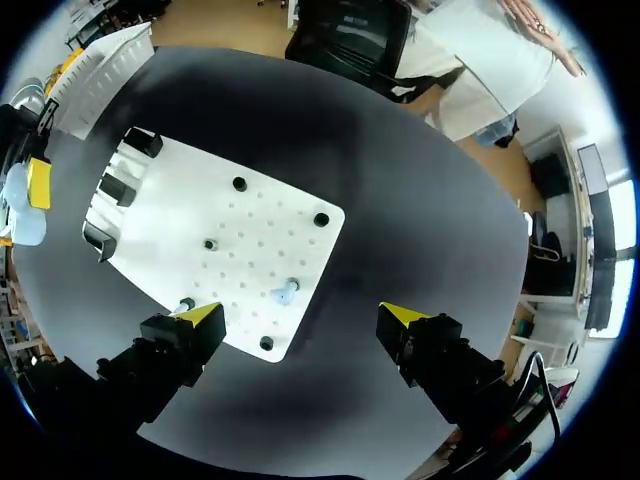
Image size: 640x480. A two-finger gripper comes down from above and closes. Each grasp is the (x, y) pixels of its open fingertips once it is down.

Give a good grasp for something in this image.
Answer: [[268, 270], [303, 315]]

